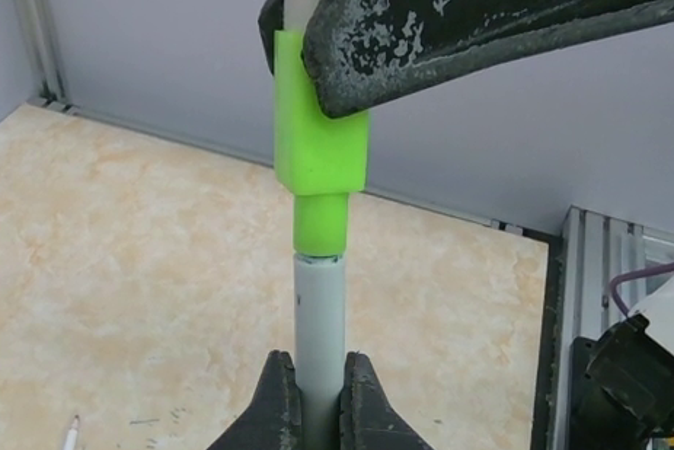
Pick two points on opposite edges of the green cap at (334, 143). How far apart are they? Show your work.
Physical size ~ 1.4 cm
Edges: (275, 143), (367, 143)
Size in pixels = 367 - 275 = 92 px
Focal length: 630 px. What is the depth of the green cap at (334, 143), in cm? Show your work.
Depth = focal length * physical size / size in pixels = 630 * 1.4 / 92 = 9.6 cm
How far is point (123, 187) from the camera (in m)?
0.745
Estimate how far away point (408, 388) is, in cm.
59.7
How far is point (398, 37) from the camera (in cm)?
8.9
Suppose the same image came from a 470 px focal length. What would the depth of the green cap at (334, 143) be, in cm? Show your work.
Depth = focal length * physical size / size in pixels = 470 * 1.4 / 92 = 7.2 cm
